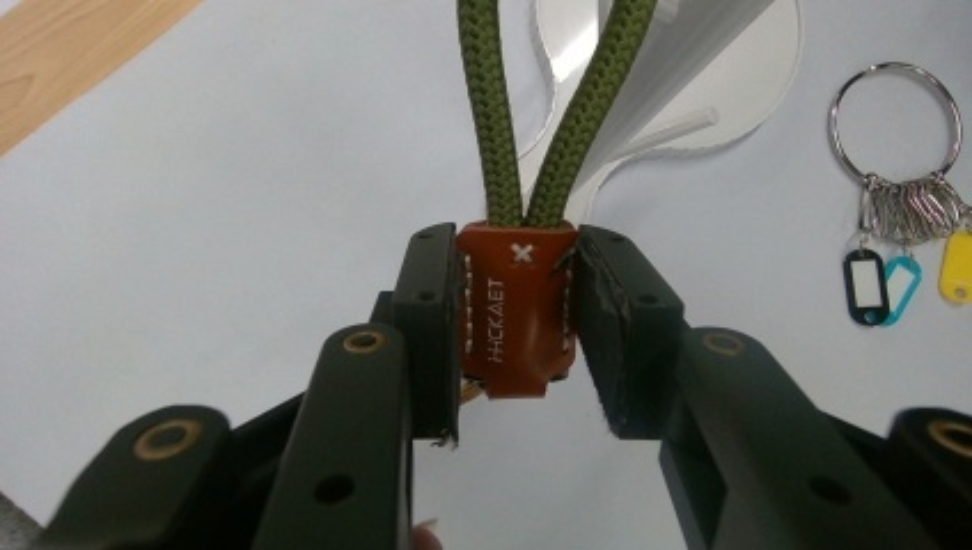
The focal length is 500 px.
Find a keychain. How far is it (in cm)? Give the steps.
Location: (915, 211)
Edges: (889, 62), (912, 295)
Size in pixels = sqrt((912 - 889)^2 + (295 - 62)^2) = 234 px
True size: about 15.2 cm
Distance = focal length * true size / size in pixels = 500 * 15.2 / 234 = 32.5 cm
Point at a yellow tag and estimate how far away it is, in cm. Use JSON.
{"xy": [957, 264], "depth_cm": 31.1}
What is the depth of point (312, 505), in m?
0.048
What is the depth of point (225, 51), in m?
0.280
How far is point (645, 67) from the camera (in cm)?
12.7
